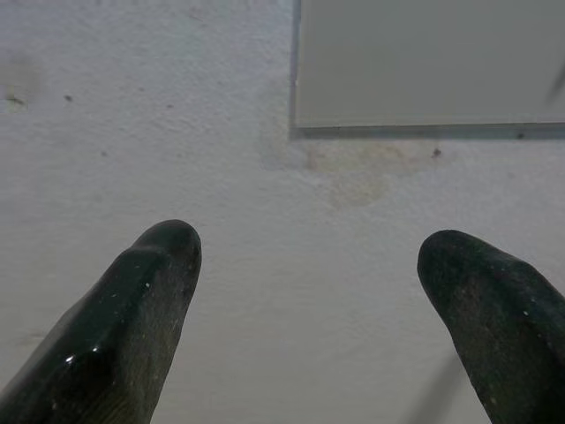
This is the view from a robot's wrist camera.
Question: How far from the camera would you say the surface at x=516, y=404 is? Roughly is fine.
Answer: about 6 cm

Question: Can you tell me which is farther away, the surface at x=420, y=198 or the surface at x=327, y=69?
Answer: the surface at x=420, y=198

Question: What's the distance from my viewpoint to the surface at x=496, y=337? Roughly is fine.
Answer: about 7 cm

Question: Find the distance between the surface at x=274, y=215 and the camera. Roughly is fine.
Answer: about 23 cm

Question: I'd like the distance from the camera to the surface at x=257, y=368. Roughly is fine.
Answer: about 29 cm

Question: If you stretched a string from the surface at x=257, y=368 straight to the surface at x=496, y=337, how long would it be? Roughly is fine.
Answer: about 26 cm

Question: Find the depth of the surface at x=139, y=147. Roughly is fine.
Answer: about 20 cm

Question: How far is the surface at x=327, y=69 located from the surface at x=516, y=404? Roughly is fine.
Answer: about 16 cm

